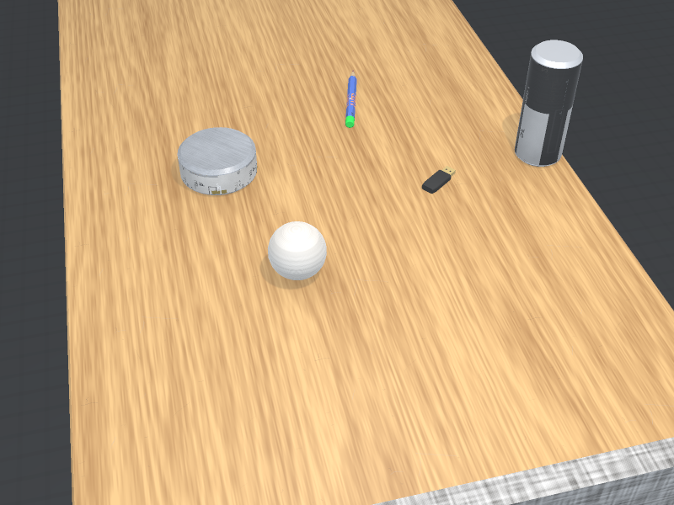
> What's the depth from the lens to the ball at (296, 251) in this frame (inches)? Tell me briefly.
It's 31.9 inches away.
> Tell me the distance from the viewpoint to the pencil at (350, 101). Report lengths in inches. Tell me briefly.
It's about 41.5 inches away.
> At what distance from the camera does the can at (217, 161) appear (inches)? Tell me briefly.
The can at (217, 161) sits about 36.6 inches away.
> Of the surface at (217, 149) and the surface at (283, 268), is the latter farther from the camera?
Nope
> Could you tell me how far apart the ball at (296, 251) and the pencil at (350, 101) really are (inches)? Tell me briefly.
I'd say 12.2 inches.
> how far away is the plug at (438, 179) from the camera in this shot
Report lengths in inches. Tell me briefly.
Looks like 37.4 inches.
